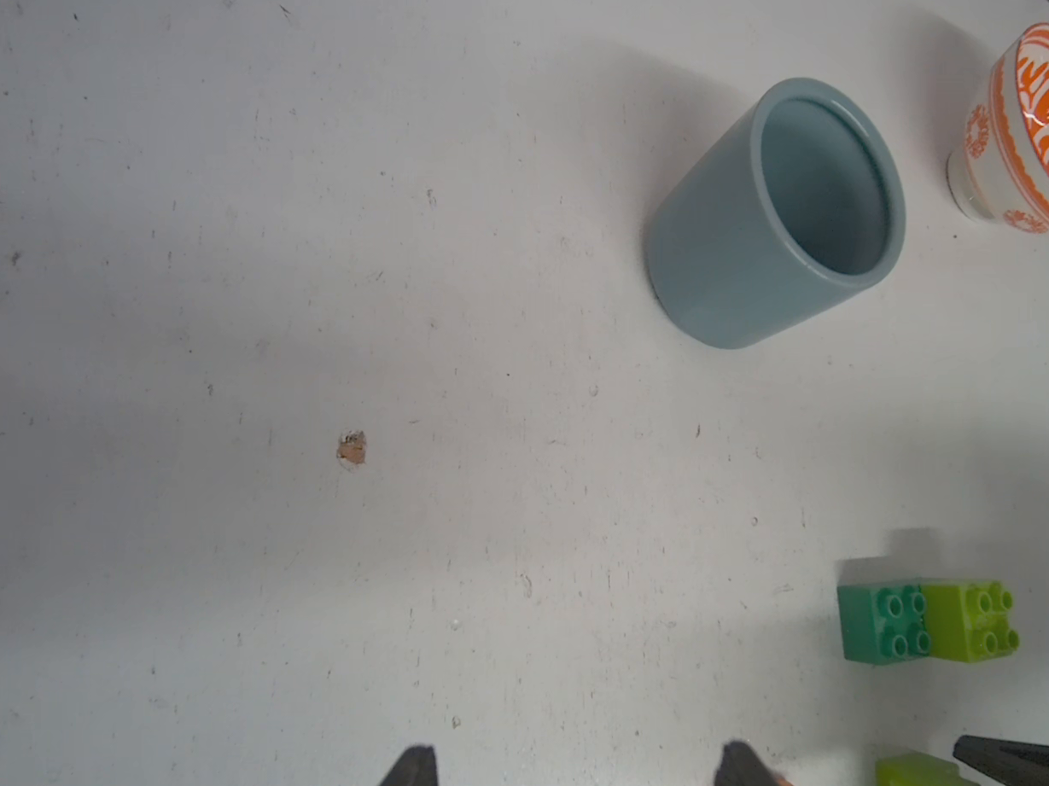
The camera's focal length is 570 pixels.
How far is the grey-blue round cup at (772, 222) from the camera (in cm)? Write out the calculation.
Real span ~ 7.2 cm
Opposite edges: (706, 154), (847, 298)
Span in the image = sqrt((847 - 706)**2 + (298 - 154)**2) = 202 px
Distance from the camera = focal length * real span / span in the image = 570 * 7.2 / 202 = 20.3 cm
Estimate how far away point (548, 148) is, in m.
0.25
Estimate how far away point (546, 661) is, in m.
0.21
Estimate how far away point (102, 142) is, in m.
0.18
